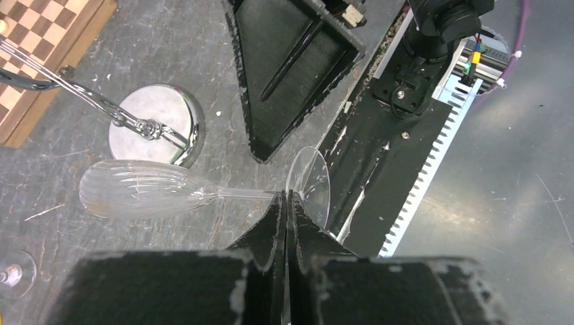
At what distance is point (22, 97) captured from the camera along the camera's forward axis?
45.5cm

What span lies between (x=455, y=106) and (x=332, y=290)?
1.352 feet

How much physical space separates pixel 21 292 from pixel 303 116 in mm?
532

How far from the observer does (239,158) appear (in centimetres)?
41.1

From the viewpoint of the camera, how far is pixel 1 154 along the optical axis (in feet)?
1.551

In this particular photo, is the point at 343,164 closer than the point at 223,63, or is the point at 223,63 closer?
the point at 343,164

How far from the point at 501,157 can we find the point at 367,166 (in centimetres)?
16.3

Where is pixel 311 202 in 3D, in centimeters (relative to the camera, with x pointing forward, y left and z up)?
(38.0, -2.5, -5.0)

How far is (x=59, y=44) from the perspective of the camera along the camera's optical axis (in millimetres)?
462

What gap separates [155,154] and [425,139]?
1.205ft

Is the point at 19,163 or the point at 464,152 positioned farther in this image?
the point at 19,163

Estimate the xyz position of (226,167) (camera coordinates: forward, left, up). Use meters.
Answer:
(0.412, 0.092, -0.005)

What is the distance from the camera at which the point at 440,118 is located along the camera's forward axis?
0.375m

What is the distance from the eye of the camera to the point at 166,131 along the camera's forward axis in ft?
1.371

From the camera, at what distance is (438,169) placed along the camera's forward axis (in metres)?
0.366

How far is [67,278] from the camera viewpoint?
42.1 centimetres
